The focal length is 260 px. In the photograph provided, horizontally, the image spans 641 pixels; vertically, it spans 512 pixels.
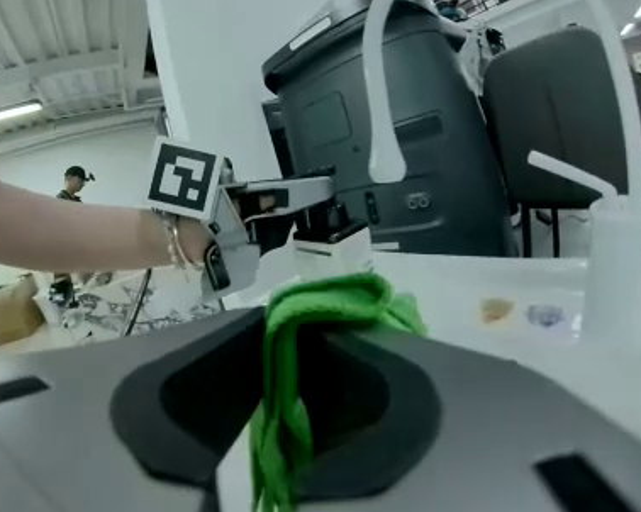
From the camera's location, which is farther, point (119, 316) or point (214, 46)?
point (119, 316)

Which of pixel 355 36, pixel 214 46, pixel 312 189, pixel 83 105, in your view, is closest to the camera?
pixel 312 189

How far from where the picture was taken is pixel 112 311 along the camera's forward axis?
0.712 m

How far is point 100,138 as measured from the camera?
7.916 feet

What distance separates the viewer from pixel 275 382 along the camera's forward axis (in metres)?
0.103

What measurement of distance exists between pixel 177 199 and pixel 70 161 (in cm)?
381.1

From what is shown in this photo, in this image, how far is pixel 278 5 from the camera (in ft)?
4.889

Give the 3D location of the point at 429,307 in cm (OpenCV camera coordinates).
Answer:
(13.5, 6.7, 32.1)

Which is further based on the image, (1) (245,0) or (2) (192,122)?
(1) (245,0)

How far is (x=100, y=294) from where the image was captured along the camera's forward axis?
2.243ft

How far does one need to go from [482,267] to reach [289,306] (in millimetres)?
323

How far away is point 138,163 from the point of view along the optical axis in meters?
2.764

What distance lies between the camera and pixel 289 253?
0.763m

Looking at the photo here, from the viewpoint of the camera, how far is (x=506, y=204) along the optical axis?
0.581 m

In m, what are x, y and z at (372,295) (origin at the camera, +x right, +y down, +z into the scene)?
(0.020, 0.015, 0.101)

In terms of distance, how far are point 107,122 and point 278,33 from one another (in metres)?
2.696

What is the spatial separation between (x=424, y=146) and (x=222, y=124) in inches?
20.27

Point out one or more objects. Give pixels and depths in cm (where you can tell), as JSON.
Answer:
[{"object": "cloth", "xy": [282, 368], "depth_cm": 10.1}, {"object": "clear pump bottle", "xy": [616, 244]}]
